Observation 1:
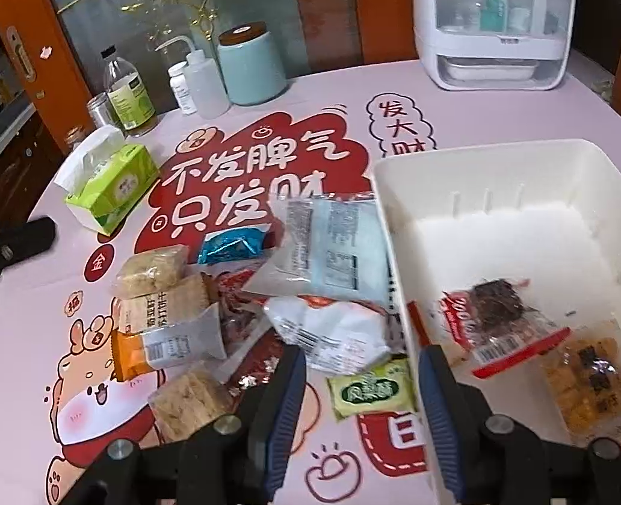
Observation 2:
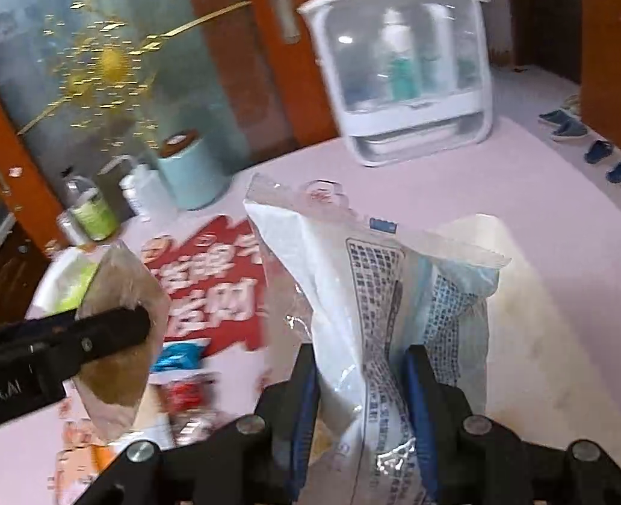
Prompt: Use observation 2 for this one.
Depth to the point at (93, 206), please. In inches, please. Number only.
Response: 26.7

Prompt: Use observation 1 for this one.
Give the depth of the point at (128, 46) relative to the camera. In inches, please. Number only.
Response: 24.4

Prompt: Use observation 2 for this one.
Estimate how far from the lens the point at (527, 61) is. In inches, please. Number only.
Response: 99.0

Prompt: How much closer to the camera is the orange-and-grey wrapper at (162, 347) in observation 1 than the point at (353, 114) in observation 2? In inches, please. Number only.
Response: 8.3

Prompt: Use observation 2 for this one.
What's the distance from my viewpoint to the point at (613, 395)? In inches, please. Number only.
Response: 9.4

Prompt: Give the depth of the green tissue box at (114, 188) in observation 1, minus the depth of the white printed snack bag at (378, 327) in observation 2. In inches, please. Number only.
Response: 14.4

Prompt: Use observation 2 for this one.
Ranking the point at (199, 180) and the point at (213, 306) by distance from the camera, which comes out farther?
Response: point at (199, 180)

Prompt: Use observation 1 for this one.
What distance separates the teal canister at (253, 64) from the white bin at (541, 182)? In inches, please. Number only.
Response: 19.2

